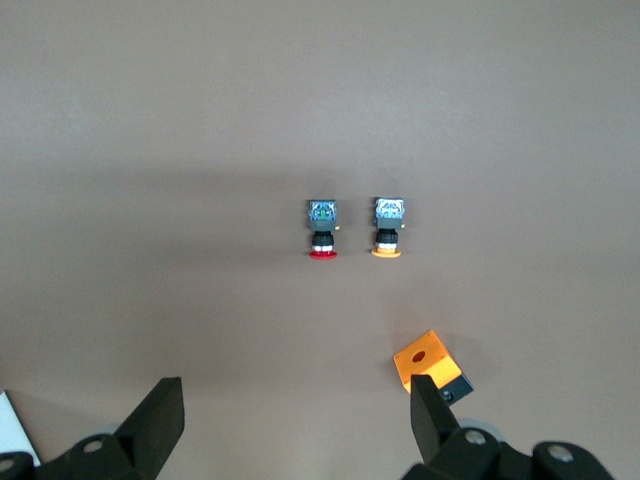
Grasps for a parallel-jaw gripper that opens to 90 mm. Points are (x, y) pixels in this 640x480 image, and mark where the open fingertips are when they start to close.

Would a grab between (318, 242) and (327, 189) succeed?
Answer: No

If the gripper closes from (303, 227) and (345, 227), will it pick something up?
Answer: Yes

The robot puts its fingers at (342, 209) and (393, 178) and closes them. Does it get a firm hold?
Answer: No

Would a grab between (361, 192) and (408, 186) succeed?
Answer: No

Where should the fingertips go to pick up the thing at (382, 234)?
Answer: [[365, 224], [409, 226]]

